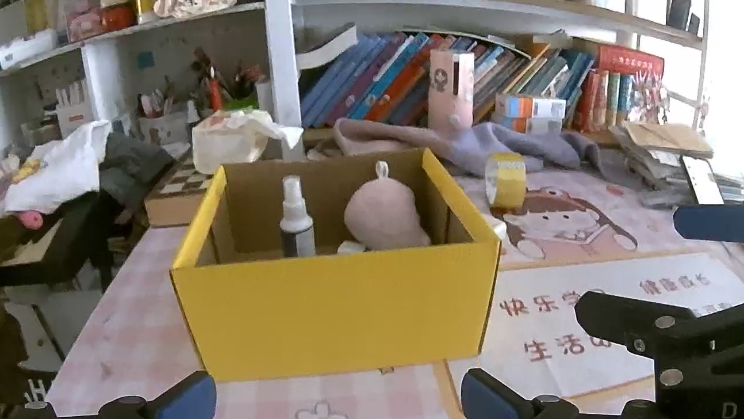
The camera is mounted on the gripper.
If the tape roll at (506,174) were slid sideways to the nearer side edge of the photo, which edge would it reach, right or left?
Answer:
right
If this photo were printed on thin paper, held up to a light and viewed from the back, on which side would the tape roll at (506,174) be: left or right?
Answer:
left
